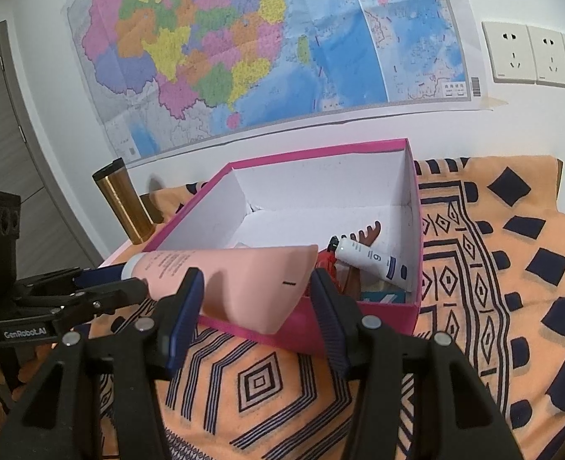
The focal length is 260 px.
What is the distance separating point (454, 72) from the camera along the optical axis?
0.243 metres

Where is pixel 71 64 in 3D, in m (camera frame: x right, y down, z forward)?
(-0.687, -0.539, 0.497)

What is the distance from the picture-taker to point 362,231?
30.9 cm

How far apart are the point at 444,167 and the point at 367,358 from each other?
337 millimetres

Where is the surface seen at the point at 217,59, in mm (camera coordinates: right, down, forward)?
(-108, -296, 366)

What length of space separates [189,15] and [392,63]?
1.175 ft

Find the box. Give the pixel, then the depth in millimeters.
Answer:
[319, 150], 345 millimeters

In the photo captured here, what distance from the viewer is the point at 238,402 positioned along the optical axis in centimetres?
20.5

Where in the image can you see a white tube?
(373, 259)

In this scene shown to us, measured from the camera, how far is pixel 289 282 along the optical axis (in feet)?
0.414

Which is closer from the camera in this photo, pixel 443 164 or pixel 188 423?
pixel 188 423

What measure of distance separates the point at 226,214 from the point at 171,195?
24.6cm

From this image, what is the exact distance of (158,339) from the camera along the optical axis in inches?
2.71

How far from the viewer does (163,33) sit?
1.175 feet

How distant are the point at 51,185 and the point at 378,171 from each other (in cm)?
151.8

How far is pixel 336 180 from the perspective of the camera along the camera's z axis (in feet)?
1.213

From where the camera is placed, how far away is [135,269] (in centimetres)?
18.2

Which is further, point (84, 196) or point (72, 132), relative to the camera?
point (84, 196)

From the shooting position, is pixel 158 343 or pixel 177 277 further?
pixel 177 277
